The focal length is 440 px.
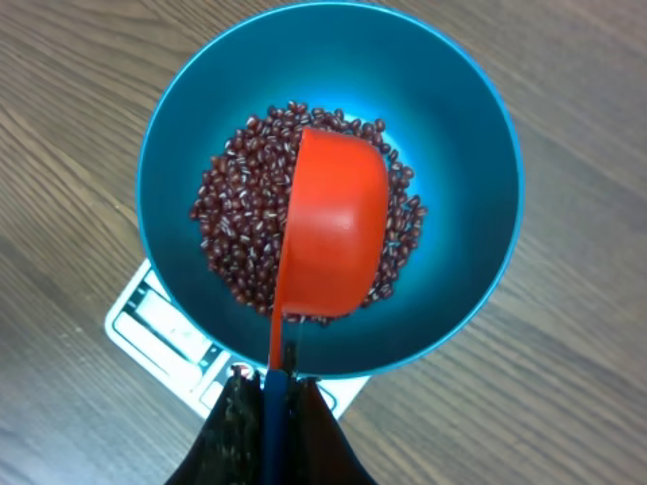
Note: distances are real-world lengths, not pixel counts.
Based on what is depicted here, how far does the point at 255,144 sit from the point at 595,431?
268 mm

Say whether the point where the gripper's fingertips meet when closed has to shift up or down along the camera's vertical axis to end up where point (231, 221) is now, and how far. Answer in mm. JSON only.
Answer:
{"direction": "up", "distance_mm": 46}

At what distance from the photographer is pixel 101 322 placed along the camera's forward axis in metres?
0.283

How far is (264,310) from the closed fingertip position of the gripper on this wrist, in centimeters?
13.8

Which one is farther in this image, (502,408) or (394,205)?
(502,408)

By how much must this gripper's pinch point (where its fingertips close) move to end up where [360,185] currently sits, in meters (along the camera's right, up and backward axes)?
(0.019, 0.051, -0.035)

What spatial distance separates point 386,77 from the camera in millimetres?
234

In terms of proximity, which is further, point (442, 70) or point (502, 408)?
point (502, 408)

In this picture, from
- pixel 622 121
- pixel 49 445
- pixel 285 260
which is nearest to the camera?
pixel 285 260

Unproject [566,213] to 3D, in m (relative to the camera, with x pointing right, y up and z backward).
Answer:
(0.155, 0.019, -0.294)

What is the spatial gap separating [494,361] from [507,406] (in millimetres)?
28

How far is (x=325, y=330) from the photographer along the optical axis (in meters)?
0.232

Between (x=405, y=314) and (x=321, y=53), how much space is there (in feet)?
0.457

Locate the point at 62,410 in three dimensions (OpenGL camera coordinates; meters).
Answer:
(-0.175, -0.113, -0.278)

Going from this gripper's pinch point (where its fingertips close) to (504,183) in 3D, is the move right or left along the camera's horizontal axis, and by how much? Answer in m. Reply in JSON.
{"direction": "right", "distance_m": 0.087}

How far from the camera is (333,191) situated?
12.6cm

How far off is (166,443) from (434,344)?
196mm

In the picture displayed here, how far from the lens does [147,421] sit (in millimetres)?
278

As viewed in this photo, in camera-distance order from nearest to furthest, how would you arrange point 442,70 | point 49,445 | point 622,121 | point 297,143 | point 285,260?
1. point 285,260
2. point 442,70
3. point 297,143
4. point 49,445
5. point 622,121

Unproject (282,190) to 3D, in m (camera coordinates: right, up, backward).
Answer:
(-0.022, 0.028, -0.233)

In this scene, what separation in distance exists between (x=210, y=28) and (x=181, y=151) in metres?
0.137

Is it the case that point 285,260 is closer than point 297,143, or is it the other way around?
point 285,260

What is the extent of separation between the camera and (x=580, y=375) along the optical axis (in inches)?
11.18

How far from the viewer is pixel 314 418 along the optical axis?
7.2 cm

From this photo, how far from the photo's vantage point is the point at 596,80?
0.303 m

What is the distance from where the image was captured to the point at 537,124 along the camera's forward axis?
0.299 meters

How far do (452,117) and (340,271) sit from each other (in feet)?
0.419
